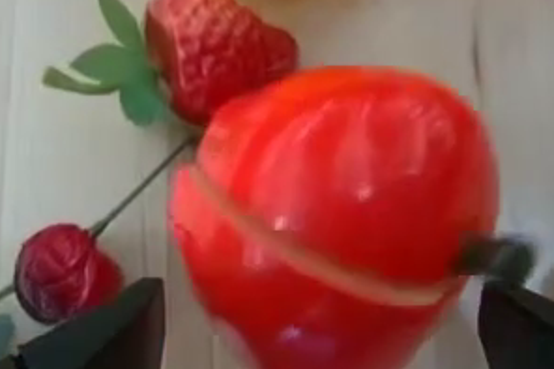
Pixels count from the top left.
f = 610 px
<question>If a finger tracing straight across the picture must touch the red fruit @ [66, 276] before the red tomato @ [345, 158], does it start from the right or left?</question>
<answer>left</answer>
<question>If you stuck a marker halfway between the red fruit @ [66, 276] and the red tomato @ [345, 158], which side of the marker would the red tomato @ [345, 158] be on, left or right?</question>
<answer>right</answer>
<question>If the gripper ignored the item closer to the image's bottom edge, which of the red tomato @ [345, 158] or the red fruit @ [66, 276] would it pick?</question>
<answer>the red tomato</answer>
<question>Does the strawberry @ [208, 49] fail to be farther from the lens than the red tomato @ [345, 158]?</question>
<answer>no</answer>
